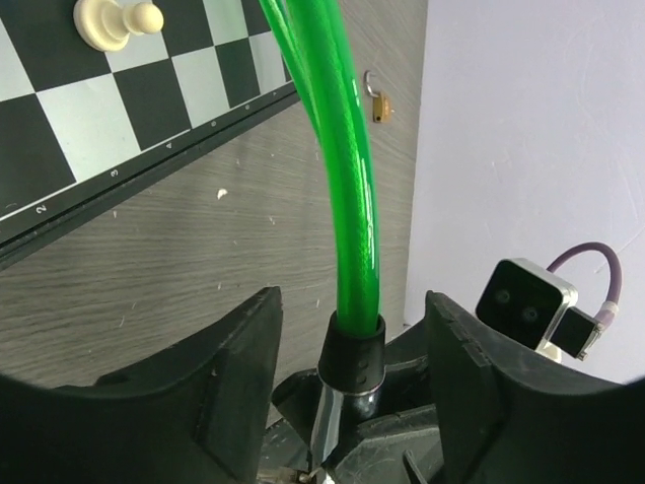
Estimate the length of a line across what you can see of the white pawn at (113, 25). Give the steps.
Actual size ~ 3.3 cm
Edges: (76, 25), (162, 25)
Size in the image = 162 - 76 = 86 px
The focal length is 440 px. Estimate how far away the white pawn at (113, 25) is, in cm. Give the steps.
Distance = focal length * actual size / size in the image = 440 * 3.3 / 86 = 16.9 cm
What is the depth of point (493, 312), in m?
0.25
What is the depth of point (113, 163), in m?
0.19
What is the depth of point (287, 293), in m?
0.38
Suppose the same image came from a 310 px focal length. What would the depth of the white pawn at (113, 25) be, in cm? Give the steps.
Distance = focal length * actual size / size in the image = 310 * 3.3 / 86 = 11.9 cm
